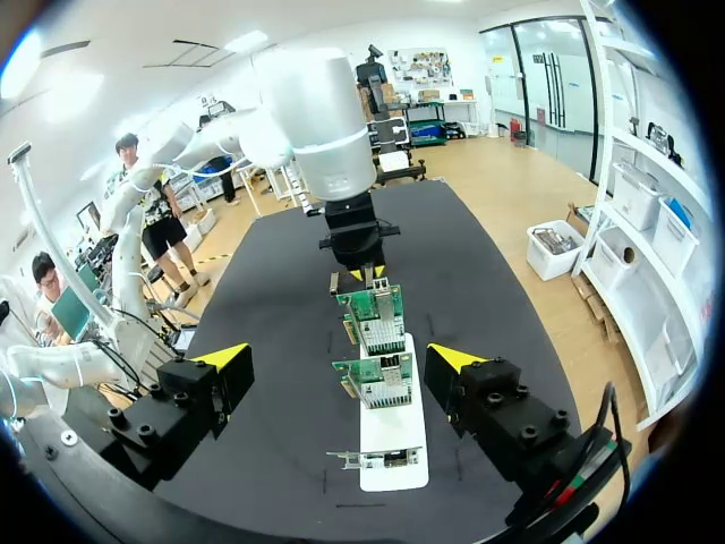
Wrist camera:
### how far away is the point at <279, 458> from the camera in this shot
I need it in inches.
9.1

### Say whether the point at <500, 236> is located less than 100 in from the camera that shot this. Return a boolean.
True

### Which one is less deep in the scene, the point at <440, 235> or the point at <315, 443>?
point at <315, 443>

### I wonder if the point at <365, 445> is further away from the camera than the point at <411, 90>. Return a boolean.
False

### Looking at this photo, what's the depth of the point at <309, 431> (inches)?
10.3

